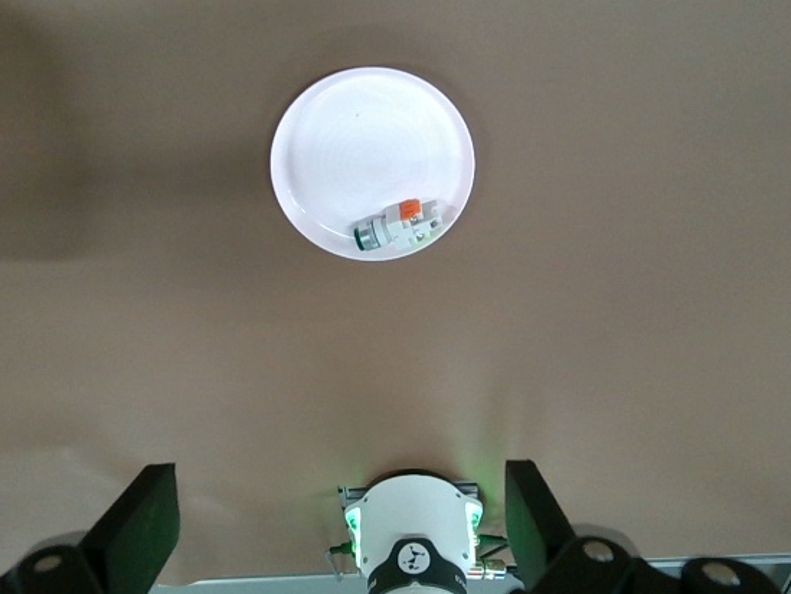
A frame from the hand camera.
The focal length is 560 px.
Can I get the width of the plate located at <372, 137>? Answer in a sentence.
The real width of the plate located at <372, 137> is roughly 184 millimeters.

